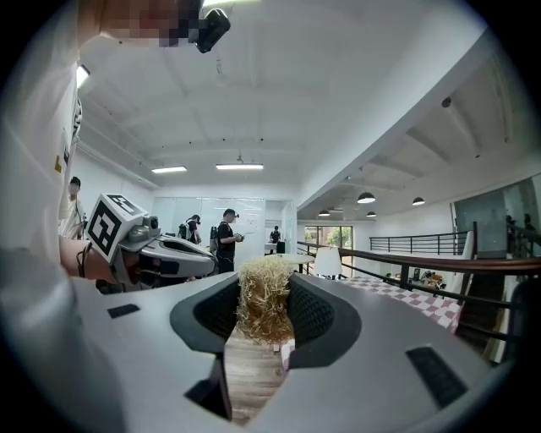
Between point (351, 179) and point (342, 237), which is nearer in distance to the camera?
point (351, 179)

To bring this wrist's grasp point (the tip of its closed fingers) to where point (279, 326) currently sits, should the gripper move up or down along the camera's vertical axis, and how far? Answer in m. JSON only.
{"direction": "down", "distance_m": 0.039}

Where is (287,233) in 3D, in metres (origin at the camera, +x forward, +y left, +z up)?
(4.542, -0.707, -0.782)

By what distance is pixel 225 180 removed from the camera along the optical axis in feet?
13.750

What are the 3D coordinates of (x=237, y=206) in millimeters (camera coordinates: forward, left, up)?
(4196, 1040, 181)

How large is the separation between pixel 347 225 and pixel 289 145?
529.0 cm

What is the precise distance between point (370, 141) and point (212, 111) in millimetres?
3016

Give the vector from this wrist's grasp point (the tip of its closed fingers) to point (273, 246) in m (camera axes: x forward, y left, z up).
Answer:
(4.931, -0.216, -1.330)

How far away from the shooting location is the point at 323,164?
2.314 metres

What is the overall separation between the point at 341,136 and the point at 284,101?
142.6 centimetres

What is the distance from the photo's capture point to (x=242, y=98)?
6.658 feet

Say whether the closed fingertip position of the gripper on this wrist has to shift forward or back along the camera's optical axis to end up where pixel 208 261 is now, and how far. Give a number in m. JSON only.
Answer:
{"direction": "forward", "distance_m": 0.059}

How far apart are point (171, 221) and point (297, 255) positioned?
4354mm

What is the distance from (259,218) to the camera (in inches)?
165.44

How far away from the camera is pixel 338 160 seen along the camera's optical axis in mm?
1776

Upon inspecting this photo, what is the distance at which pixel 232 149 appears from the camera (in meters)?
3.337

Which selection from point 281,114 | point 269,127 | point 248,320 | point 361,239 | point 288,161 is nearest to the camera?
point 248,320

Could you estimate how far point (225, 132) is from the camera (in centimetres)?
289.6

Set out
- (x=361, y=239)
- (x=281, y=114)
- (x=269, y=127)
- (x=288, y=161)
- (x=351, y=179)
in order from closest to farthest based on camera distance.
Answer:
(x=281, y=114), (x=269, y=127), (x=288, y=161), (x=351, y=179), (x=361, y=239)

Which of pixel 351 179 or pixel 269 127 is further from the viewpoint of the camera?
pixel 351 179

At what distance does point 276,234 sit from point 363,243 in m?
5.208

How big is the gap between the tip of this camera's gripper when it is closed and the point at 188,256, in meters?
0.112

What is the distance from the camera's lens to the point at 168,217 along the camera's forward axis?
3.969 metres

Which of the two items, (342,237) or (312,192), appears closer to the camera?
(312,192)

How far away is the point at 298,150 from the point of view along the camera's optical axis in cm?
334.7

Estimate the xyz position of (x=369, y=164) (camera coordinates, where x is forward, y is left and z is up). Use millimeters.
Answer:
(3455, -3383, 1590)

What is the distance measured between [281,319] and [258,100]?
121.19 inches
